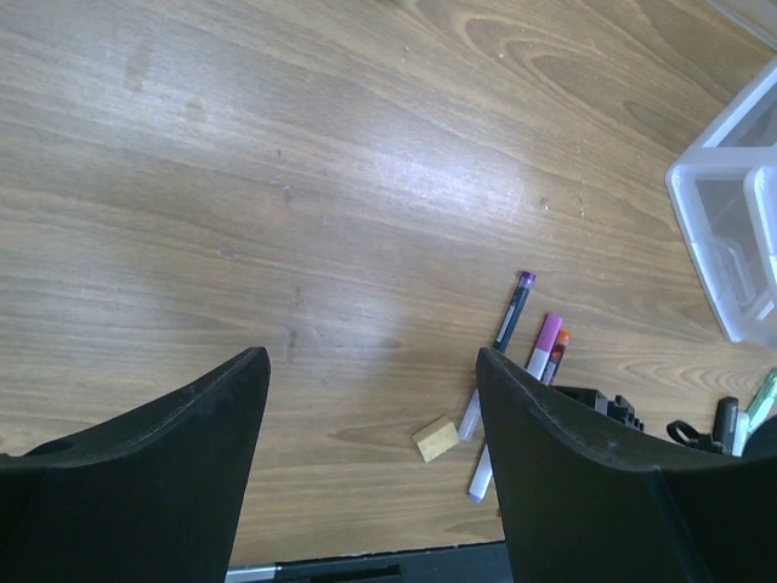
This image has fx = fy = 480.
Q: Pulling a blind down over this picture from the top, which disappears first: the pink cap at (x=554, y=321) or the tan eraser?
A: The pink cap
Q: Would at least one of these be false in the camera view: 'the tan eraser is left of the gripper', 'the gripper is right of the tan eraser'?
A: Yes
Q: Would shifting the gripper slightly rightward, as seen by the camera, bring it nearer to the pink cap at (x=554, y=321)?
A: Yes
